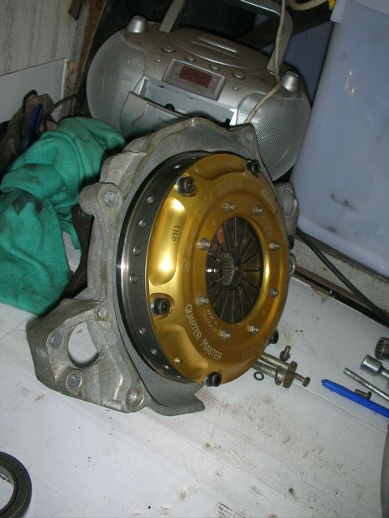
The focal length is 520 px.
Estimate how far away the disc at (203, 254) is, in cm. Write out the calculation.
Edges: (202, 153), (202, 383)
Real size ≈ 21.8 cm
Size in pixels = 383 - 153 = 230 px
Distance = focal length * real size / size in pixels = 520 * 21.8 / 230 = 49.3 cm
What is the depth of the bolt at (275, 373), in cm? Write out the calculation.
Edges: (252, 368), (294, 378)
Real size ≈ 4.8 cm
Size in pixels = sqrt((294 - 252)^2 + (378 - 368)^2) = 43 px
Distance = focal length * real size / size in pixels = 520 * 4.8 / 43 = 58.0 cm
